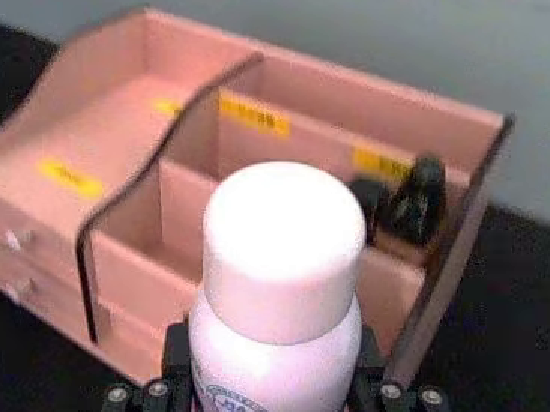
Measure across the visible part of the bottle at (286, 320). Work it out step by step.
Physical size ≈ 3.8 cm
Endpoints: (190, 316), (359, 323)
Size in pixels = √((359 - 190)² + (323 - 316)²) = 169 px
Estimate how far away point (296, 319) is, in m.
0.12
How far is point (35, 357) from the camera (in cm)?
35.1
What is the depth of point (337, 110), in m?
0.39
